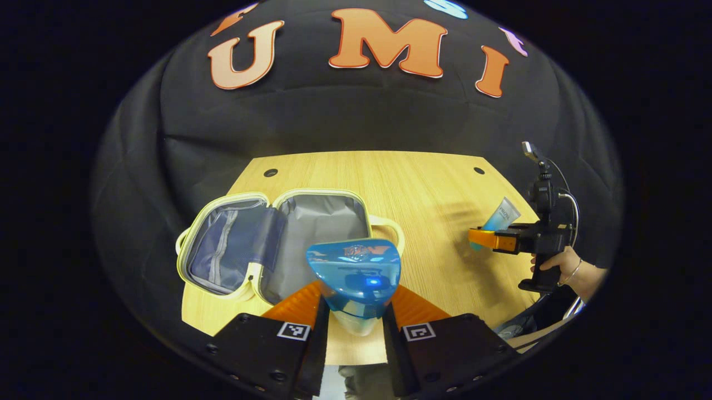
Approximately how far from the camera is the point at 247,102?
1.452 ft

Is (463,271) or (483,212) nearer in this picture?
(463,271)

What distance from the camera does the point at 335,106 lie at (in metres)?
0.51

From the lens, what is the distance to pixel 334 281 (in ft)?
0.27

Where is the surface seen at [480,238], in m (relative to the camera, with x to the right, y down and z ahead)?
(0.231, 0.073, 0.263)

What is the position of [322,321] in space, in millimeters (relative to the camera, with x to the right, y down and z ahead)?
(-19, 79, 82)

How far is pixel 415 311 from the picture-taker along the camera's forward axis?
0.09 metres

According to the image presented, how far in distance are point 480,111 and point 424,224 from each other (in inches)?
23.83

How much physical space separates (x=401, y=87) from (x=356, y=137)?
27.8 centimetres

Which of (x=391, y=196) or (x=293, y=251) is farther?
(x=391, y=196)

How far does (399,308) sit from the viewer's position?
93mm

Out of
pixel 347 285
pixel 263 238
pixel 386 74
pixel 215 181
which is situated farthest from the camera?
pixel 215 181

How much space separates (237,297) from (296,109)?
24.61 inches

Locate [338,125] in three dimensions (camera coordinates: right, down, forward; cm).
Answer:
(-5.9, -31.8, 58.6)

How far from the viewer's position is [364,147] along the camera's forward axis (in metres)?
0.68

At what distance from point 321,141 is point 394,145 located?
289mm

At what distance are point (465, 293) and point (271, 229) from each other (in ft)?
1.48

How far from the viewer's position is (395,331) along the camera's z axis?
0.07 metres

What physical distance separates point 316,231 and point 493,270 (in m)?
0.46

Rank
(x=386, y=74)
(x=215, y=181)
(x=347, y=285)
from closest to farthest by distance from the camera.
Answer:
(x=347, y=285) → (x=386, y=74) → (x=215, y=181)

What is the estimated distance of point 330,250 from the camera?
9.2 cm

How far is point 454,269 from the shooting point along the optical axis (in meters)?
0.33

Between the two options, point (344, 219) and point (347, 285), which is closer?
point (347, 285)
